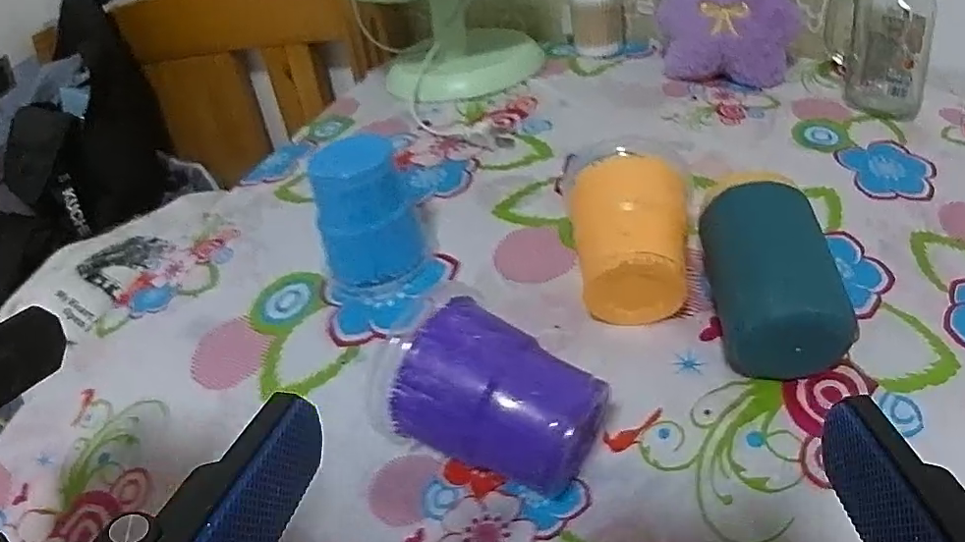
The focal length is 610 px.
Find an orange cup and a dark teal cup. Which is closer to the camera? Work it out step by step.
Orange cup: pixel (631, 244), depth ≈ 29.6 cm
Dark teal cup: pixel (771, 281), depth ≈ 26.8 cm
Comparison: 26.8 < 29.6
Closer to the camera: dark teal cup
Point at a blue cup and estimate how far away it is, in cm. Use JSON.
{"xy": [368, 214], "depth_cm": 33.4}
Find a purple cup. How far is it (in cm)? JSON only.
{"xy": [502, 400], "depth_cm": 21.8}
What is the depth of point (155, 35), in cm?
80.5
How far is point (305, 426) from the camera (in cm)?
10.1
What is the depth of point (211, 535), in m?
0.065
